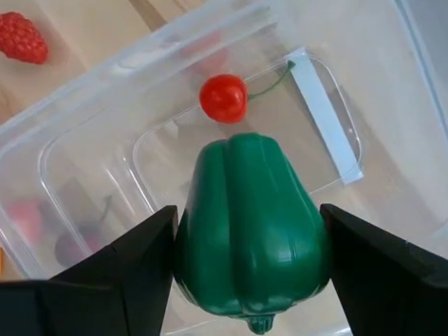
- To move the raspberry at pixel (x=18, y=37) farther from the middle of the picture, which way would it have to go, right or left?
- left
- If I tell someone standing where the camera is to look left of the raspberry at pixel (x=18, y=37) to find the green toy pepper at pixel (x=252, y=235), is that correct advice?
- no
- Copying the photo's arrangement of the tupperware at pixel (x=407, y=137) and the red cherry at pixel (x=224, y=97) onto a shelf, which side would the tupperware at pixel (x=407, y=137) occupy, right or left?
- right
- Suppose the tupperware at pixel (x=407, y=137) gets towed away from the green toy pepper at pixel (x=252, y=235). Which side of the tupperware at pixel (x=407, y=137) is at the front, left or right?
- right
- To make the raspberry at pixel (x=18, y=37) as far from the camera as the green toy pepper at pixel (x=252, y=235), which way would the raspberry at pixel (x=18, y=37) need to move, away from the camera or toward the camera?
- toward the camera
